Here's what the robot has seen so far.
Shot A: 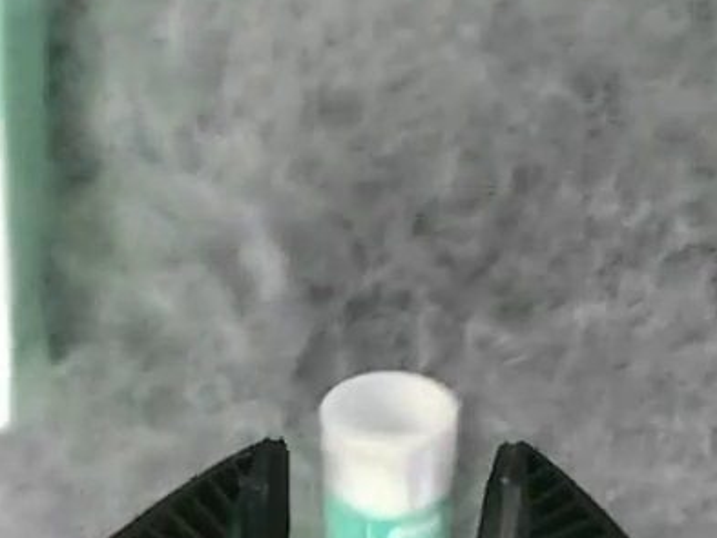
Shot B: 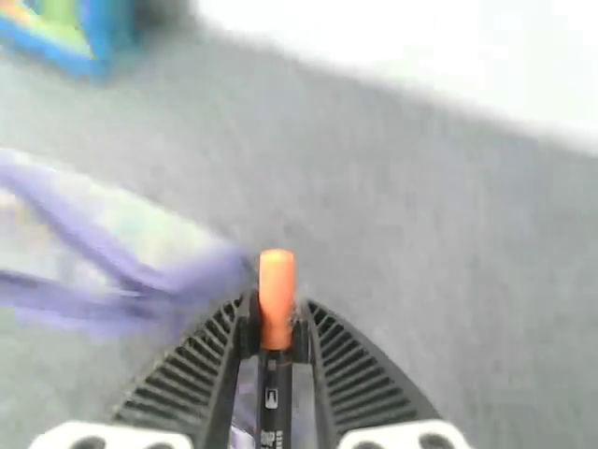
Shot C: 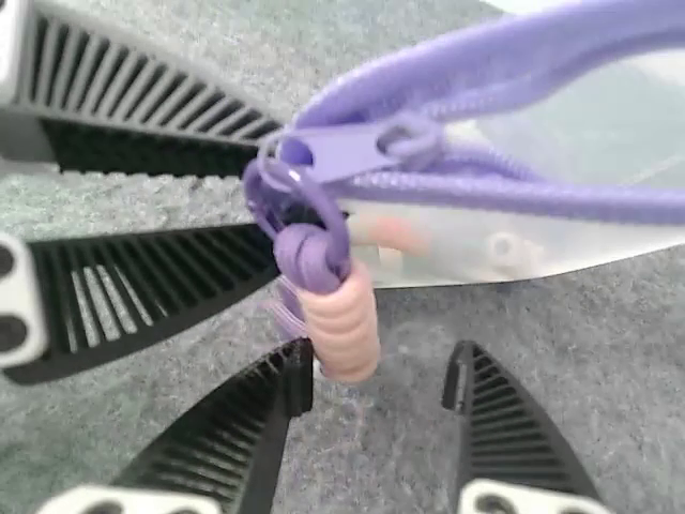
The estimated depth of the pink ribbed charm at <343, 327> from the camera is 4.5 in.
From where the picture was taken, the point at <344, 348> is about 4.5 in away.
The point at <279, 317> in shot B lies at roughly 4.9 in from the camera.
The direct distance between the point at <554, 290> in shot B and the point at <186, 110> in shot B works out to 14.5 in.
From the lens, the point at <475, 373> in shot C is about 4.6 in away.
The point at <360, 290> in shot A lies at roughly 4.9 in from the camera.
